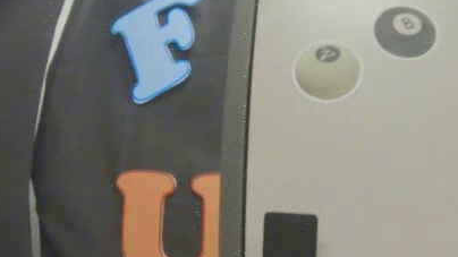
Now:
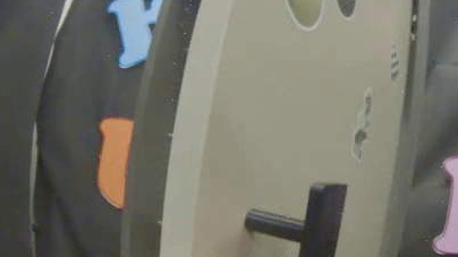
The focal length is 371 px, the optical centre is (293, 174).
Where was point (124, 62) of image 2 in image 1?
[139, 96]
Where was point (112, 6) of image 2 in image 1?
[117, 25]
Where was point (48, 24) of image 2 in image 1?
[38, 52]
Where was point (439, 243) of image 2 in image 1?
out of view
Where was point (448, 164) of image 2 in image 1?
out of view
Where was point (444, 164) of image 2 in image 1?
out of view
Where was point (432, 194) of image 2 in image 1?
out of view
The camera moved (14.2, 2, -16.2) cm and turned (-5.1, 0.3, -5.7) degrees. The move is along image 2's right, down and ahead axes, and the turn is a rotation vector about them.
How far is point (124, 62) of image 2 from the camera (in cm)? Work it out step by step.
Same point in image 1: (139, 96)
Lens distortion: too large to triangulate
Depth by eye ≈ 100.3 cm
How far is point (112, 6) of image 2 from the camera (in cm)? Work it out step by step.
Same point in image 1: (117, 25)
Lens distortion: too large to triangulate
Depth by eye ≈ 101.0 cm
